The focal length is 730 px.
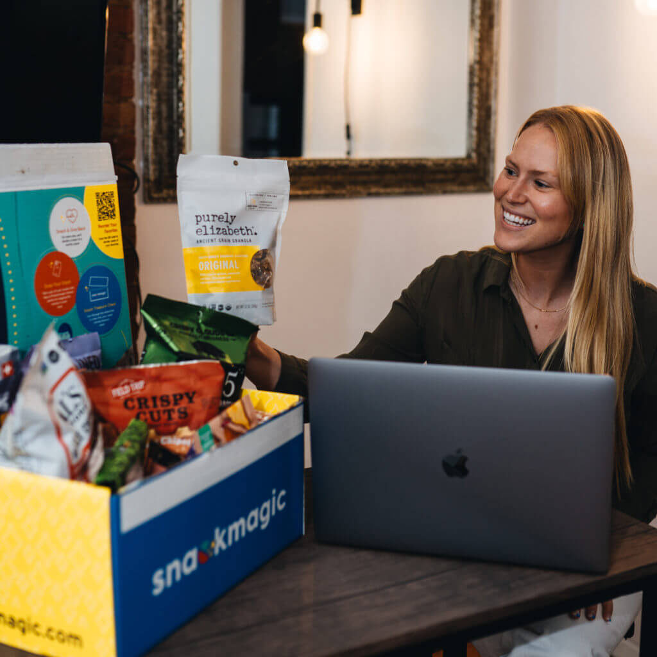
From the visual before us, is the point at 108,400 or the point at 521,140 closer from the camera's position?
the point at 108,400

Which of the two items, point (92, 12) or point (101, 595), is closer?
point (101, 595)

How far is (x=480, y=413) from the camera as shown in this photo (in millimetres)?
748

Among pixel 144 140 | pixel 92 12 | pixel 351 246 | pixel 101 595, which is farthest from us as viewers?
pixel 351 246

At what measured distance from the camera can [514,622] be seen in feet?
2.49

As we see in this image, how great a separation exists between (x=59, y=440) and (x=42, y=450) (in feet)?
0.06

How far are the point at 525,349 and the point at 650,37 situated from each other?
1071 millimetres

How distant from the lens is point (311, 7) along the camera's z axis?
2.02 meters

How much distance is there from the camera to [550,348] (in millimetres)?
1388

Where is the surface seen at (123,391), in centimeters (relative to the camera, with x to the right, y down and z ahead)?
(-21, 6, 75)

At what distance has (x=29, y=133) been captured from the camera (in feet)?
3.86

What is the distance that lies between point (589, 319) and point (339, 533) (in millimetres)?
721

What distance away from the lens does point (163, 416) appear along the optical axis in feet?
2.51

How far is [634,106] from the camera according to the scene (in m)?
2.00

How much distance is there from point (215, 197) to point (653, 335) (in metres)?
0.90

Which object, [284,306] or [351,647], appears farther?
[284,306]

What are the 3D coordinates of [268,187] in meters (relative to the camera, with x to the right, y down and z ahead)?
(-0.08, -0.18, 0.94)

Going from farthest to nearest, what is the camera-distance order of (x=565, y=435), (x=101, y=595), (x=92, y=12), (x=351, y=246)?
(x=351, y=246) > (x=92, y=12) > (x=565, y=435) > (x=101, y=595)

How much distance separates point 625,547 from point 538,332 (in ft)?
2.10

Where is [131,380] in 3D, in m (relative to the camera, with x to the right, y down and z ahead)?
(-0.20, 0.05, 0.75)

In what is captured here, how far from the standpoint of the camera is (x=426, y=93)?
2262 mm

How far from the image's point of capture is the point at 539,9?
2.28m

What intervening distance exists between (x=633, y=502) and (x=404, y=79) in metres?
1.46
